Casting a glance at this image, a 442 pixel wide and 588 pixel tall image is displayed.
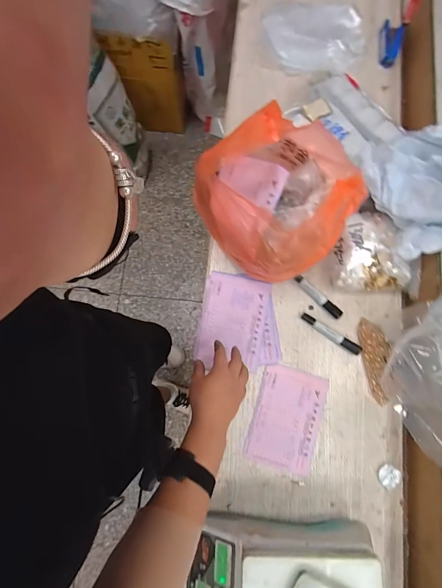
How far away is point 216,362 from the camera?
19.94 inches

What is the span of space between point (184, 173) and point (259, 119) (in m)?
1.173

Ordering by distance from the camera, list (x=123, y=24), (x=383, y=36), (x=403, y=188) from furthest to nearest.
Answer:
1. (x=123, y=24)
2. (x=383, y=36)
3. (x=403, y=188)

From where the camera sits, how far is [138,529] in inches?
13.82

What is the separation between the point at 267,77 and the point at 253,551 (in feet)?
3.300

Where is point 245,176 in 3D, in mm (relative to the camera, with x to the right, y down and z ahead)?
(46, -218, 562)

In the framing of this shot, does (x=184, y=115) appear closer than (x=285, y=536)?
No

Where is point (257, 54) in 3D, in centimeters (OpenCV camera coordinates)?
(9.3, -61.2, 77.2)

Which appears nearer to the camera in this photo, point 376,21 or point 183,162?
point 376,21

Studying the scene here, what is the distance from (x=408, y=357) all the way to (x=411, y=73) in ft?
2.301

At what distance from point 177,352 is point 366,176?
992mm

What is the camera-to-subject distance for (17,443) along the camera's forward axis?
1.600ft

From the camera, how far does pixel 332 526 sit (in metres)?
0.537

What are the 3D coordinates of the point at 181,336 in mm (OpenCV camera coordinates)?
(-180, 194, 1377)

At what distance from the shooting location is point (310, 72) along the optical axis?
0.751 meters

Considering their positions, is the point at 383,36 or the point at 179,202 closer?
the point at 383,36

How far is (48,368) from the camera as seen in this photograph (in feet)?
1.748

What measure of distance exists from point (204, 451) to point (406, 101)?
2.950 feet

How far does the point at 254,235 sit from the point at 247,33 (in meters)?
0.606

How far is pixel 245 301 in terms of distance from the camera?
643 millimetres

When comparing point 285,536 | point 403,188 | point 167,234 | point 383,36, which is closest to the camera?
point 285,536

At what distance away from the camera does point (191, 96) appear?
1.497 metres

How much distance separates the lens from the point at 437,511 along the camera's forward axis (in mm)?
502
